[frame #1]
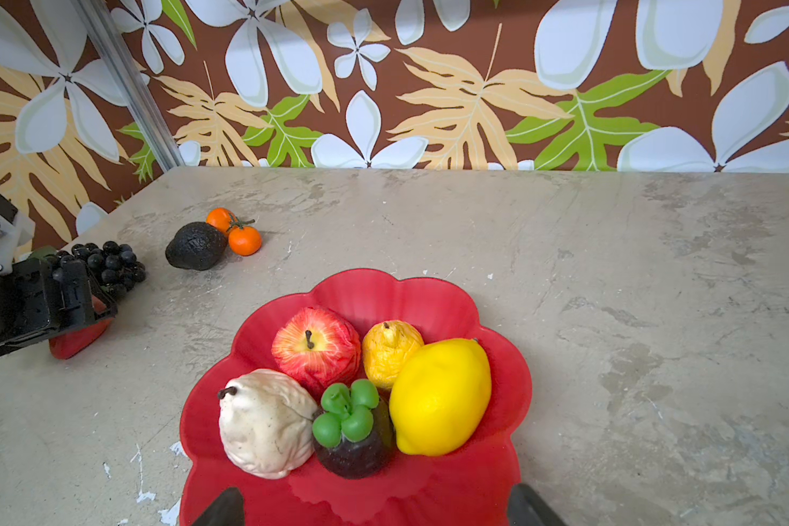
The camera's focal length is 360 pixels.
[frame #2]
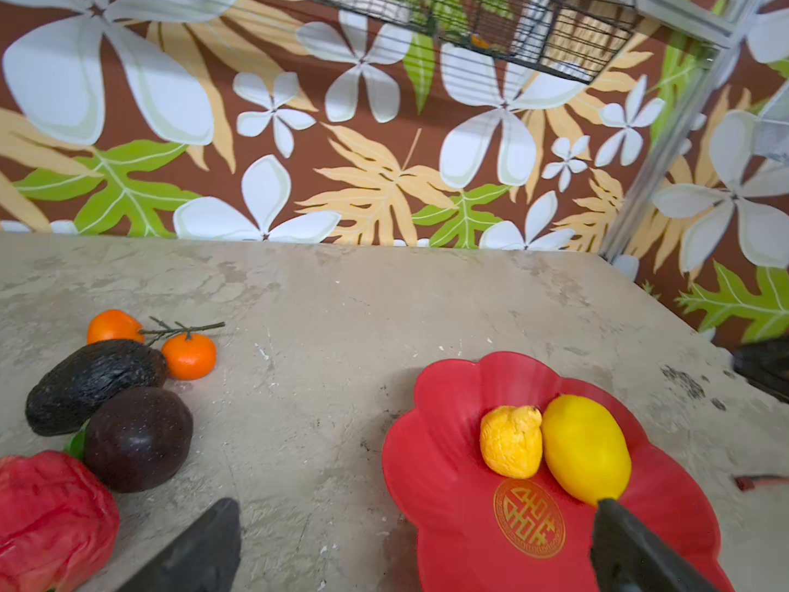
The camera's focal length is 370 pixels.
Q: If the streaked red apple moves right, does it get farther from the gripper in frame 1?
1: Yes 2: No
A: 2
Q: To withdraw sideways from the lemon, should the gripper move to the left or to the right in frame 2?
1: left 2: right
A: 1
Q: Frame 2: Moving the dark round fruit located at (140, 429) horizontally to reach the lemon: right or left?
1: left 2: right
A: 2
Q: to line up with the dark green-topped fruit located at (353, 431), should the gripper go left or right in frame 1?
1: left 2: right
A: 1
